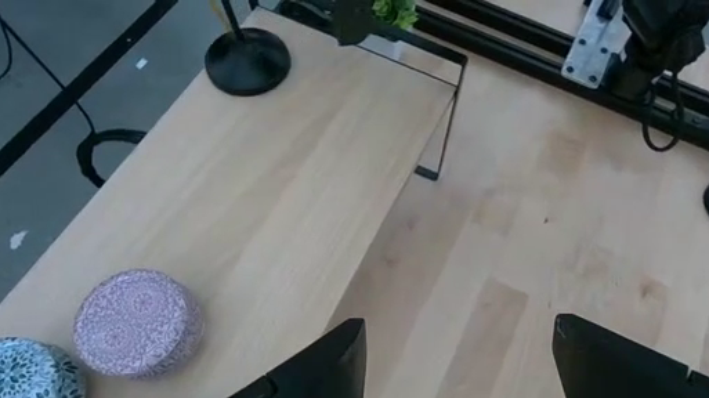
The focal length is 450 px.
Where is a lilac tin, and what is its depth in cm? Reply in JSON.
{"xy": [138, 321], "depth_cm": 25.0}
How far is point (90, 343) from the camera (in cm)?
24.4
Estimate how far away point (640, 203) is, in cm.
52.6
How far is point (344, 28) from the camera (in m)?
0.262
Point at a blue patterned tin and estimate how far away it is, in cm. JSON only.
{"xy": [18, 387], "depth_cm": 23.3}
